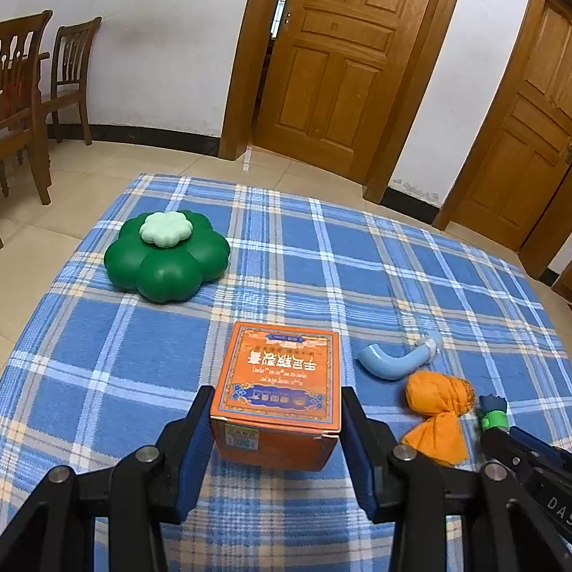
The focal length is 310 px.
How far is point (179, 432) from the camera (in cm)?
8.6
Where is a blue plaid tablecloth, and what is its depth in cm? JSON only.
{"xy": [336, 262], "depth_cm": 28.1}
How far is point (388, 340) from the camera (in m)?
0.23
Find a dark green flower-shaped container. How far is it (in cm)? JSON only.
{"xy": [167, 257], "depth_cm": 20.2}
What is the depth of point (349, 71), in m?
1.36
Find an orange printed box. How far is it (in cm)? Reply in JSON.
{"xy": [279, 384], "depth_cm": 10.9}
